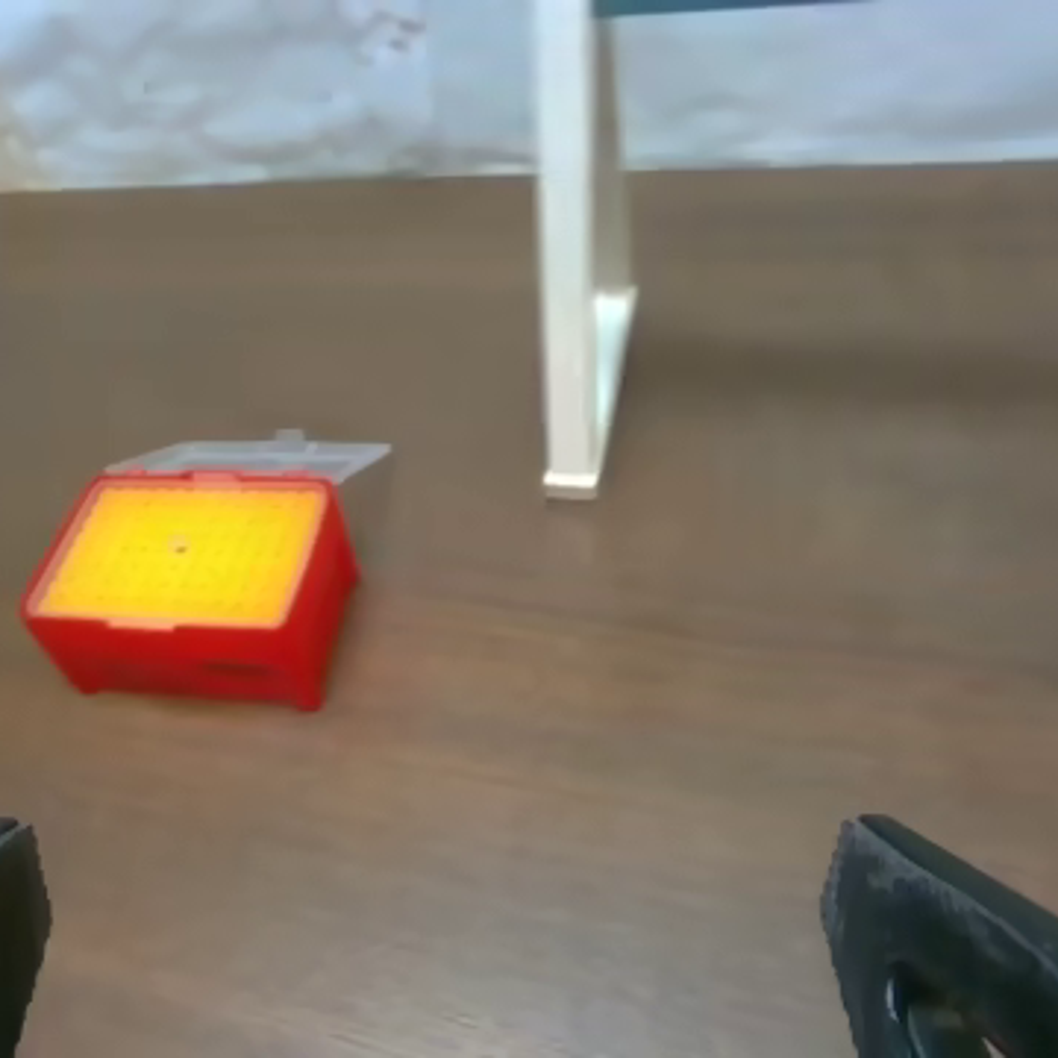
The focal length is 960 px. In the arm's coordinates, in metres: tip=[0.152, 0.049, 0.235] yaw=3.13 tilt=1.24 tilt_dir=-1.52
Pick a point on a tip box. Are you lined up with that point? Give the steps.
Tip box: at (189, 589)
Where the gripper would land if lowered straight down: below the picture
Error right in the picture ≈ -0.139 m
Error up in the picture ≈ 0.208 m
Picture right, in the arm's axes = (cos(yaw), sin(yaw)) = (cos(3.13), sin(3.13)) = (-1.000, 0.012)
Picture up, in the arm's axes = (-sin(yaw), cos(yaw)) = (-0.012, -1.000)
Move = error right × picture right + error up × picture up = -0.139 × (-1.000, 0.012) + 0.208 × (-0.012, -1.000) = (0.137, -0.210) m
Goal = tip + move = (0.152, 0.049) + (0.137, -0.210) = (0.289, -0.161) m
Distance to move = √(0.137² + (-0.210)²) = 0.251 m
Lined up (within 0.02 m)? 0.251 ≥ 0.02, so no
